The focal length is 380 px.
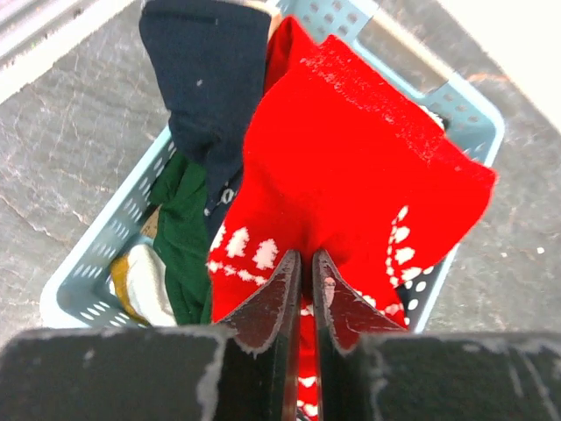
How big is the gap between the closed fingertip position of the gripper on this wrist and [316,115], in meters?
0.058

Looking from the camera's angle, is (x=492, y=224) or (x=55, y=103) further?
(x=492, y=224)

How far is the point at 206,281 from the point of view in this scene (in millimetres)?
260

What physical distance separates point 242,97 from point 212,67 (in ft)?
0.074

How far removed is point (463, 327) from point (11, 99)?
426 millimetres

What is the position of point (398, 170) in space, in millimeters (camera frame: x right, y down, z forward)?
(47, -16, 147)

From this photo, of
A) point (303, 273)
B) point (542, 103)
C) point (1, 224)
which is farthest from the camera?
point (542, 103)

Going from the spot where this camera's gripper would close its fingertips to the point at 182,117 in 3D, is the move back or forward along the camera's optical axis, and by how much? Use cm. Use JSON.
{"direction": "forward", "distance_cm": 5.7}

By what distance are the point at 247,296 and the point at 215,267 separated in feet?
0.059

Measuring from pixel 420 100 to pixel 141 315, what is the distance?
280 mm

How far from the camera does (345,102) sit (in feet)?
0.495

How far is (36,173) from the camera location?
0.929ft

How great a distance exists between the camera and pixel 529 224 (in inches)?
15.84

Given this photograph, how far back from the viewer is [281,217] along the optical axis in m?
0.151

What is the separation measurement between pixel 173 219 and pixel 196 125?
0.079 m

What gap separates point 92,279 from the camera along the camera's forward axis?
0.838 feet

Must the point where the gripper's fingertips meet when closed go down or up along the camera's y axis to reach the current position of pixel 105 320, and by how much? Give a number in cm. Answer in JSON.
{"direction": "down", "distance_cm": 4.6}

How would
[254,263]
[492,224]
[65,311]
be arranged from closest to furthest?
[254,263] < [65,311] < [492,224]

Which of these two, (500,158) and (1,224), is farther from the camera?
(500,158)

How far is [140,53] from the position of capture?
0.317 m

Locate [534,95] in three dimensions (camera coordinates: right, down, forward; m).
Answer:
(0.309, -0.141, 0.435)

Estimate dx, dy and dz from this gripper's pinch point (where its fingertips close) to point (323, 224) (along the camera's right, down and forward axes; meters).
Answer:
(0.006, -0.014, -0.005)

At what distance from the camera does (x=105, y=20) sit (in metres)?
0.315

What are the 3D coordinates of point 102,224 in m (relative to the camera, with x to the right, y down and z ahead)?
(-0.095, 0.007, 0.212)

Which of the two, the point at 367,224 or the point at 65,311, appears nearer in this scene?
the point at 367,224

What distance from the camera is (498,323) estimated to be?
370 millimetres

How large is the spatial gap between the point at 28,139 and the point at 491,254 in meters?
0.425
